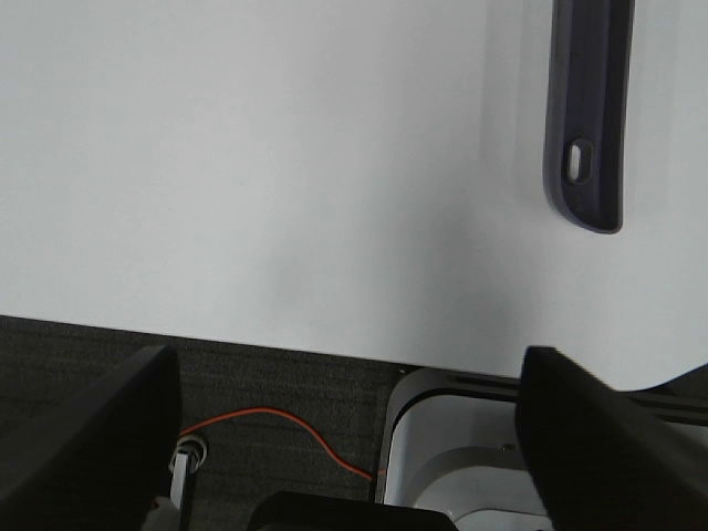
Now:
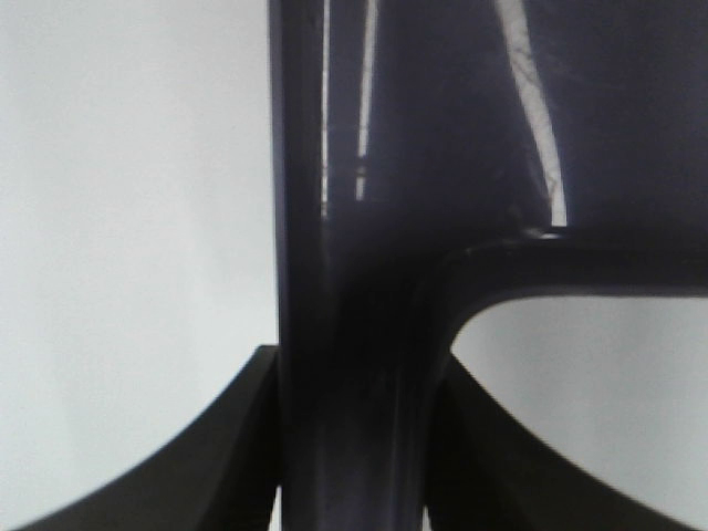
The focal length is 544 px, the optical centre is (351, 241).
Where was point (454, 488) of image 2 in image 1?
on the gripper
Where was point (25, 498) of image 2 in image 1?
[34, 158]
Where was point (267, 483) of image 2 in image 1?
on the gripper
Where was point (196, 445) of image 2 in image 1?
on the gripper
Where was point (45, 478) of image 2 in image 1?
[67, 137]
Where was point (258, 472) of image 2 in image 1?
on the gripper
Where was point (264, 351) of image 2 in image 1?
on the gripper
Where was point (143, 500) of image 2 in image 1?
on the gripper
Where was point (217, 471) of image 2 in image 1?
on the gripper
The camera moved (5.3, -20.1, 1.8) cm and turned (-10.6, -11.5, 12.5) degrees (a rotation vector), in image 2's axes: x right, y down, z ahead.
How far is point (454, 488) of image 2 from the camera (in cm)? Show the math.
Match in image 1: it moves with the camera, so can't triangulate
Estimated depth ≈ 9.1 cm
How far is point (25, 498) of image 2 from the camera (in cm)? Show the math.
Match in image 1: (34, 158)
Lens distortion: small
With the camera's turn undone = (34, 158) rotated by (10.6, 11.5, -12.5) degrees = (138, 121)
Parallax in y = 121 − 498 = -377 px
Pixels from centre = 121 − 241 = -120 px
Depth = (focal length × move down − pixels from centre × move ahead) ÷ parallax = (544 × (-20.1) − (-120) × 1.8) ÷ (-377) = (-10934.4 − (-216)) ÷ (-377) = -10718.4 ÷ (-377) = 28.4 cm
